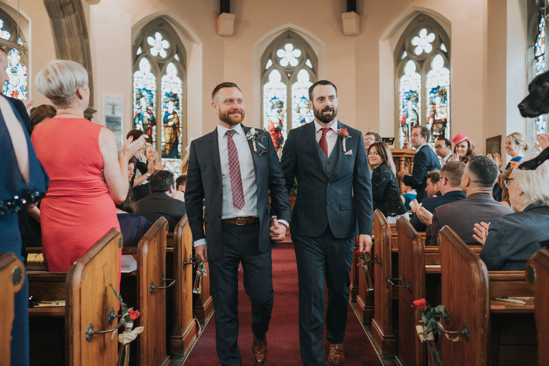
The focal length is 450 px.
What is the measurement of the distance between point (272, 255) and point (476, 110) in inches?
211

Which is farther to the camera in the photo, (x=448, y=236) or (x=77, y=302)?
(x=448, y=236)

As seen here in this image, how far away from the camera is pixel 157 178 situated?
3.51 metres

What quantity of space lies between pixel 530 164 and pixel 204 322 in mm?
3020

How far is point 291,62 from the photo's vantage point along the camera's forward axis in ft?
37.8

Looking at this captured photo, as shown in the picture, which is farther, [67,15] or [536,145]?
[67,15]

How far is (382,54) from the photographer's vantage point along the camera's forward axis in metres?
10.5

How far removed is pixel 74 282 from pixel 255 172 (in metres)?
1.25

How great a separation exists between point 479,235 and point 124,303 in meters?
1.90

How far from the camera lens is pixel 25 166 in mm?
1437

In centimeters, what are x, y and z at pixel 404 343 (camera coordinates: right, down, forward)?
(79, 97, 271)

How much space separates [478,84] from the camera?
9070mm

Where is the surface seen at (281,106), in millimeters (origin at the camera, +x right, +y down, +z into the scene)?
(190, -1964, 11547)

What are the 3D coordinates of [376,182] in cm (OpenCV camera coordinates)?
(90, -1, 396)

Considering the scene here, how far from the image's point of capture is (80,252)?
6.54 feet

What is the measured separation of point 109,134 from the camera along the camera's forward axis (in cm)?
205

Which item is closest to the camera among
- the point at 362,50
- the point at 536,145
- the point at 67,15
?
the point at 536,145

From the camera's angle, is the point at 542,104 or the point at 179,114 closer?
the point at 542,104

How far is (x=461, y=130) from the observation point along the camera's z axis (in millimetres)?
9141

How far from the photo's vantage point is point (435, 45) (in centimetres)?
1017

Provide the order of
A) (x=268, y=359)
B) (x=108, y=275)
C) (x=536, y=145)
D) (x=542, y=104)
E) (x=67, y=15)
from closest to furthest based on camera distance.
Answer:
(x=542, y=104), (x=108, y=275), (x=536, y=145), (x=268, y=359), (x=67, y=15)

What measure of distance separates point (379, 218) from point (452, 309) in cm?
126

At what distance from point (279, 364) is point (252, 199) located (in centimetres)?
112
